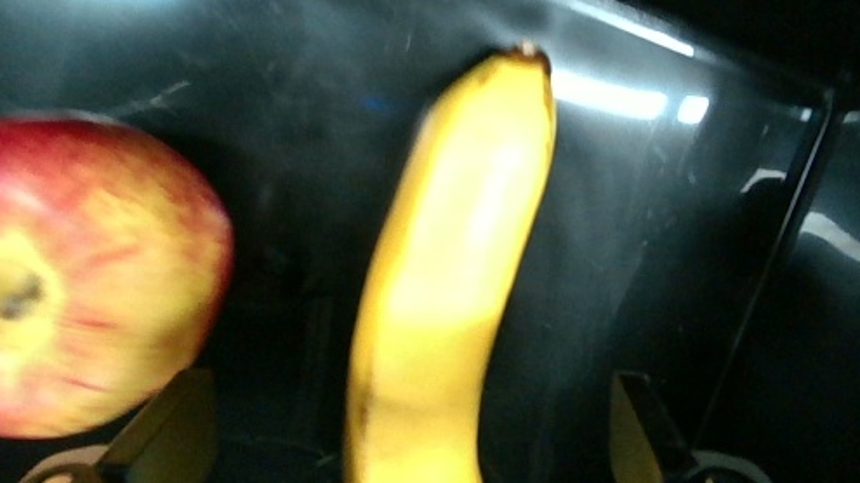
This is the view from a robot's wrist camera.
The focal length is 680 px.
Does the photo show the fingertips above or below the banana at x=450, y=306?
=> Below.
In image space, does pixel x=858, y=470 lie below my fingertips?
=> Yes.
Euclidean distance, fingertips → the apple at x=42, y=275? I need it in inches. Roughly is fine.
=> 3 in.
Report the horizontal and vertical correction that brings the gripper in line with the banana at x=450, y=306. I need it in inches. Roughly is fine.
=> 0 in to the right, then 1 in up.
